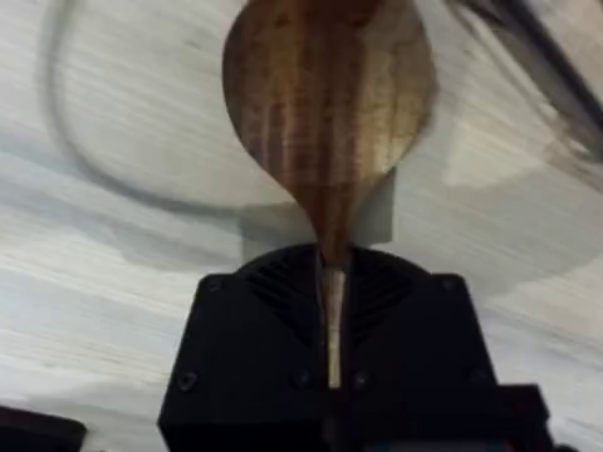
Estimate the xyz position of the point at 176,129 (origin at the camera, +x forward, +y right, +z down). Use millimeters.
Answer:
(171, -46, -35)

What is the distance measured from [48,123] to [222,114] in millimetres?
61

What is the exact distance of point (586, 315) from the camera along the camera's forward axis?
0.24 m

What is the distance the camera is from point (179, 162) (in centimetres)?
17.8

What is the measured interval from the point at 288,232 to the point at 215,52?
0.258 feet

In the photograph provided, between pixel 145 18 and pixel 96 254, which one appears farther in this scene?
pixel 96 254

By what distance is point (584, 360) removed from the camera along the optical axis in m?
0.26

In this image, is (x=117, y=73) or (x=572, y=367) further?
(x=572, y=367)

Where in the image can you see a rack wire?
[599,126]

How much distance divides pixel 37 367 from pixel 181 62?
0.568ft

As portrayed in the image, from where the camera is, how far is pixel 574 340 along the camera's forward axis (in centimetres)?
25.3

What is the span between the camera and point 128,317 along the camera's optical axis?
22.1cm

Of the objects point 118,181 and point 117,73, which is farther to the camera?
point 118,181

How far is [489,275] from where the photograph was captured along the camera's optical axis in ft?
0.72

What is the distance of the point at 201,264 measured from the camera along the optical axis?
0.21m

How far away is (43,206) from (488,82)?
0.582 ft

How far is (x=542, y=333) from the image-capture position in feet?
0.81

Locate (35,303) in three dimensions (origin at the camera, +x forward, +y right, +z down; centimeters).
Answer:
(21.3, -11.9, 3.5)
